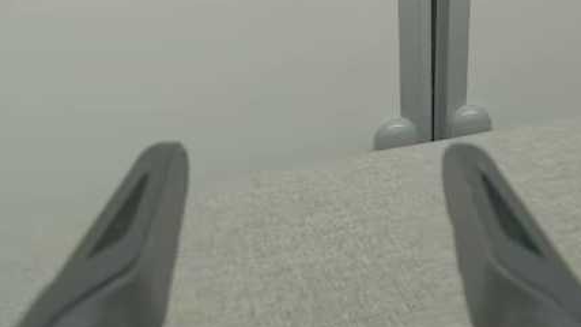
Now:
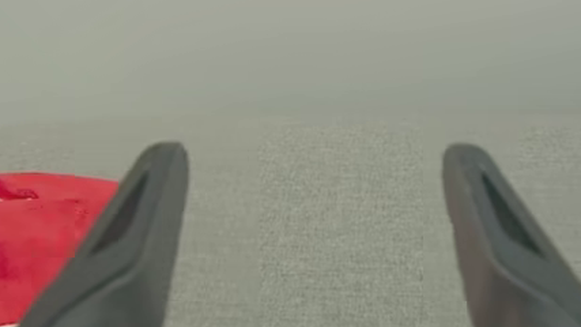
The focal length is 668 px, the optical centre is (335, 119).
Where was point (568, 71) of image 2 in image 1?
[303, 100]
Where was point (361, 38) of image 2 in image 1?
[1, 106]
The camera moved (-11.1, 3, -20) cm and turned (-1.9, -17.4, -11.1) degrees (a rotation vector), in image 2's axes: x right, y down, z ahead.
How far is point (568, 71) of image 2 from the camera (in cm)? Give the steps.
Same point in image 1: (303, 100)
Lens distortion: small
With the camera's turn undone = (303, 100) rotated by (1.9, 17.4, 11.1) degrees = (515, 91)
Parallax in x = 515 - 568 = -53 px
Pixels from centre = 515 - 335 = 180 px
Depth = (focal length × move right - pixels from centre × move ahead) / parallax = (668 × (-11.1) - 180 × (-20)) / (-53) = (-7414.8 - (-3600)) / (-53) = -3814.8 / (-53) = 72.0 cm
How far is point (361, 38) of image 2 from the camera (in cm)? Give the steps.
Same point in image 1: (1, 106)
Lens distortion: small
With the camera's turn undone = (1, 106) rotated by (1.9, 17.4, 11.1) degrees = (235, 46)
Parallax in x = 235 - 361 = -126 px
Pixels from centre = 235 - 335 = -100 px
Depth = (focal length × move right - pixels from centre × move ahead) / parallax = (668 × (-11.1) - (-100) × (-20)) / (-126) = (-7414.8 - 2000) / (-126) = -9414.8 / (-126) = 74.7 cm
